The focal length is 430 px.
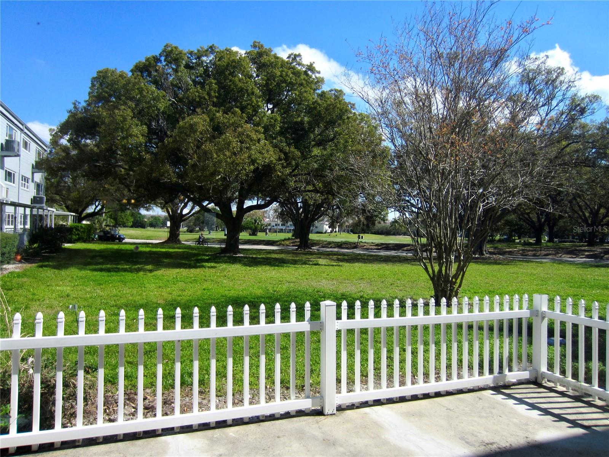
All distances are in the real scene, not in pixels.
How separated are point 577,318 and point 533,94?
8418 mm

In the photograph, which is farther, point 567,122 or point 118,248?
point 118,248

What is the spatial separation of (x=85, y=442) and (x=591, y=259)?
98.7 feet

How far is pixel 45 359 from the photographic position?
4.21 meters

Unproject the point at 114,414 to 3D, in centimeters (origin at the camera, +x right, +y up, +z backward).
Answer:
(-172, -168, -392)

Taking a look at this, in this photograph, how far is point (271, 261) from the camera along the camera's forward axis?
20594 mm

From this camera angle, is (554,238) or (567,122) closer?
(567,122)

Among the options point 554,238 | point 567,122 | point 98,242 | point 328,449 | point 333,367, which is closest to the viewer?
point 328,449

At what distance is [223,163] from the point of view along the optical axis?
15.5 meters

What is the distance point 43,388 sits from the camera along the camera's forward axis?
146 inches

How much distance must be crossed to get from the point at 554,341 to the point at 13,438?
4.74m

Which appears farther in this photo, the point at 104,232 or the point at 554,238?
the point at 554,238

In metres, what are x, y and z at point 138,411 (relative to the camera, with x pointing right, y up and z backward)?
(-1.30, -1.44, -3.40)

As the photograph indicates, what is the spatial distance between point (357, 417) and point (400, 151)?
18.6 ft

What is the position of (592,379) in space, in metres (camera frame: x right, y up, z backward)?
(2.83, -1.48, -4.25)

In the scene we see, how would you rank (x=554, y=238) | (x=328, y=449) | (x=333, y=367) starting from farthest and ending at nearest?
(x=554, y=238) > (x=333, y=367) > (x=328, y=449)

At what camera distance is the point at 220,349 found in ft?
18.9

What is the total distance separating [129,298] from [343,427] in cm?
722

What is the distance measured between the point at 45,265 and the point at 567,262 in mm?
24574

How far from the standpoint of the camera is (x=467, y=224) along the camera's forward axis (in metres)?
9.15

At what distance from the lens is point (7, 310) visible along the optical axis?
23.7 feet

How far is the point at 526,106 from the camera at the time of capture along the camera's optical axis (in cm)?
870

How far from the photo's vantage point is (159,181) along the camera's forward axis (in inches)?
763
